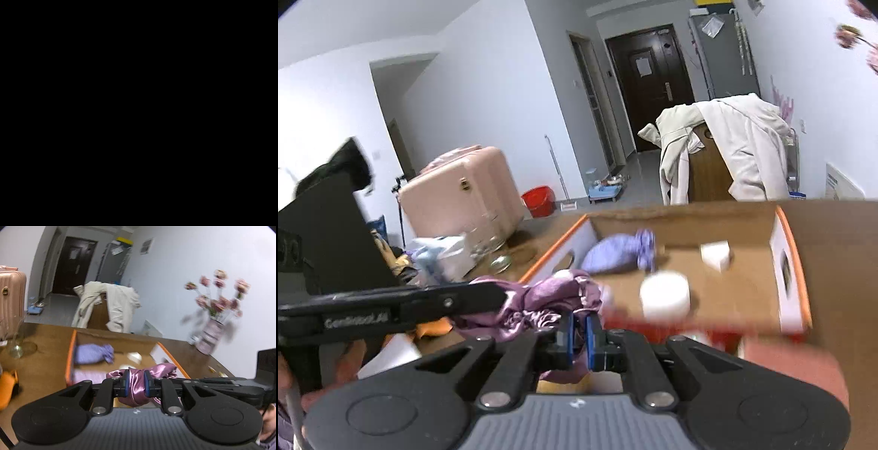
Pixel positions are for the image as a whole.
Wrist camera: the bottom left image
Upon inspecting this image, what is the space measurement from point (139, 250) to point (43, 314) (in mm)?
2336

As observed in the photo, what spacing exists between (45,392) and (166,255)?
1.779 meters

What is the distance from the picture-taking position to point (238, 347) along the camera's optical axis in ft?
2.146

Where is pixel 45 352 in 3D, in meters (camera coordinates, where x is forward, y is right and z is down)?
(0.337, -0.293, 0.036)

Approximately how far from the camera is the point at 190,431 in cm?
4.2

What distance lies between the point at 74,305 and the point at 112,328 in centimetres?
264.5

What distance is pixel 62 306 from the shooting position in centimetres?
280.0

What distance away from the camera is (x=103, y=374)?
1.000 feet

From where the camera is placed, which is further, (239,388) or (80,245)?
(80,245)

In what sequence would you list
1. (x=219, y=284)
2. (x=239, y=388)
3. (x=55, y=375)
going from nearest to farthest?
(x=239, y=388), (x=55, y=375), (x=219, y=284)

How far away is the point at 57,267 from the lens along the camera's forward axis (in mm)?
3194

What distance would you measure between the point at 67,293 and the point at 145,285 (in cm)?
334.8

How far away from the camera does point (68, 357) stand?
0.867 feet

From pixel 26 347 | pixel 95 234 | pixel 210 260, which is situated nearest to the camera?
pixel 26 347

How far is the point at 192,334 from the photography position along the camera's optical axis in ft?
3.373

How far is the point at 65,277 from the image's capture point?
3.484 m

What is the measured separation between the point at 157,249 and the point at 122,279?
128.8 cm

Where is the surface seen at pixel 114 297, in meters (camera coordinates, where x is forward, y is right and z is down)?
(1.054, -0.198, -0.373)

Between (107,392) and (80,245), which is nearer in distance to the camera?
(107,392)

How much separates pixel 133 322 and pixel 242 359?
1.624m

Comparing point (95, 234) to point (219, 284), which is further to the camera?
point (95, 234)

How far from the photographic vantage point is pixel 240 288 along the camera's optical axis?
0.438 meters

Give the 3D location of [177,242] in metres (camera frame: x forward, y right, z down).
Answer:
(1.169, 0.489, -1.200)
